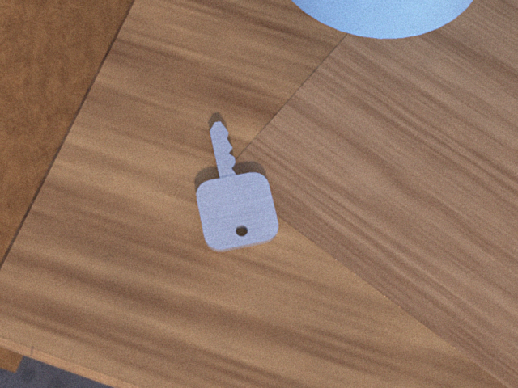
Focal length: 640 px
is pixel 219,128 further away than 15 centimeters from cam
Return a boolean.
True
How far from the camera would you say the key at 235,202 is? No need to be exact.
The camera is separated from the key at 235,202 by 22 centimeters.
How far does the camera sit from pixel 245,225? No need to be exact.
Pixel 245,225 has a depth from the camera of 21 centimeters.
